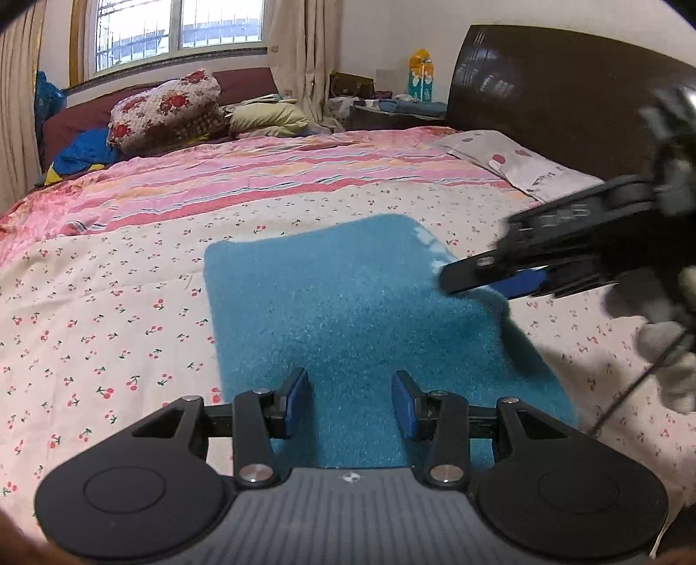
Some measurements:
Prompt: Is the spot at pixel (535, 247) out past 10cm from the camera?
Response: yes

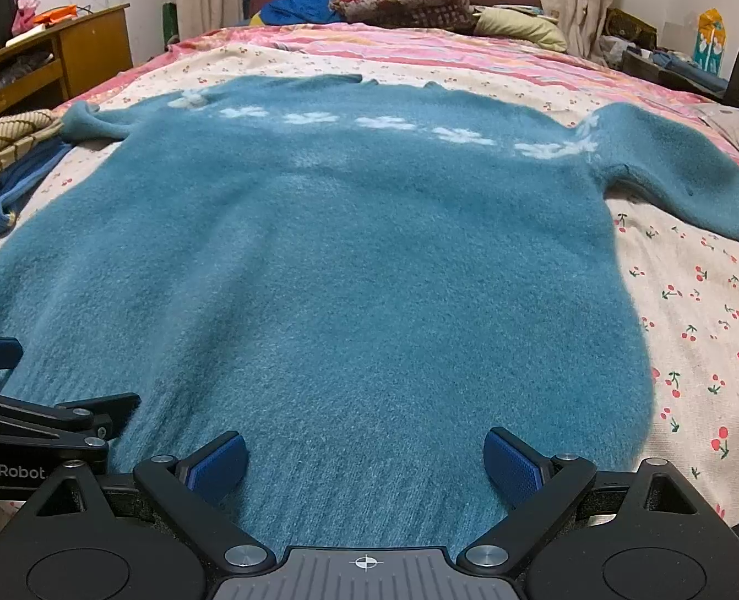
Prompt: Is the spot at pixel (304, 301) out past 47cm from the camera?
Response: no

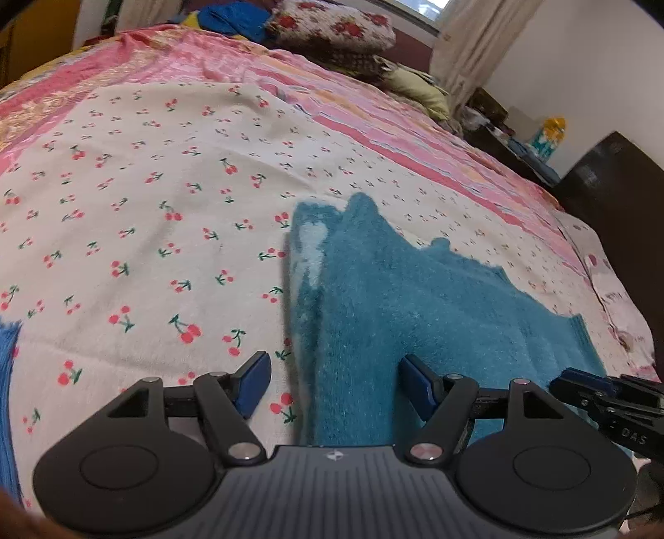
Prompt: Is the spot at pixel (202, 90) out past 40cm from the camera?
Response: no

